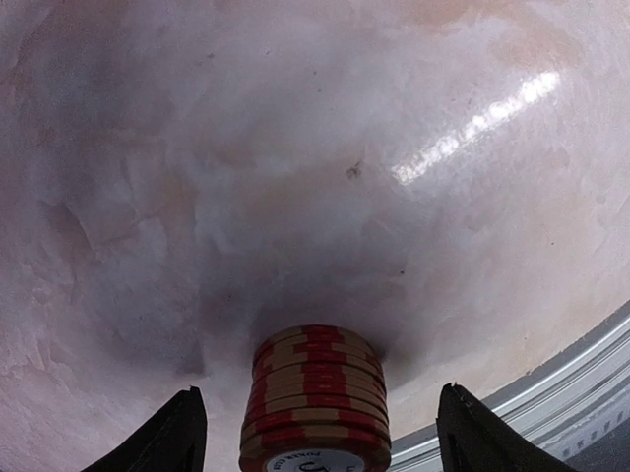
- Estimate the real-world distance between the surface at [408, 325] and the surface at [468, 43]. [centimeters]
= 7.7
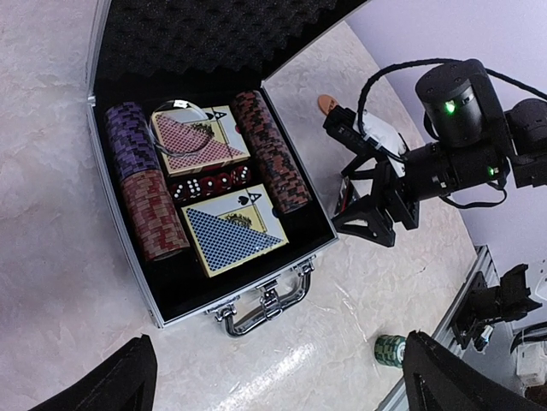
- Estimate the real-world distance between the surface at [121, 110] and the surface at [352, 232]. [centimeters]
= 26.9
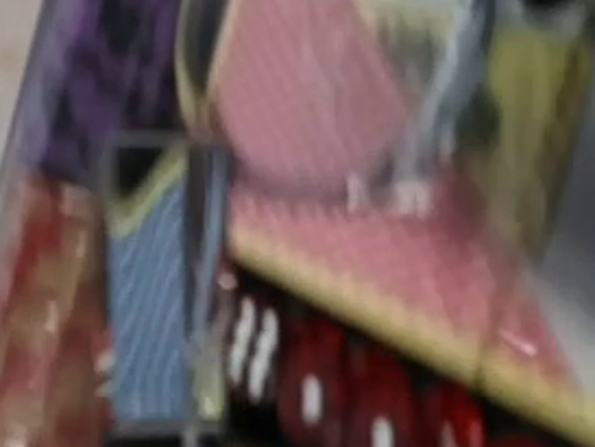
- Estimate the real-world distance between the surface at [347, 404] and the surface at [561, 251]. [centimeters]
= 4.7
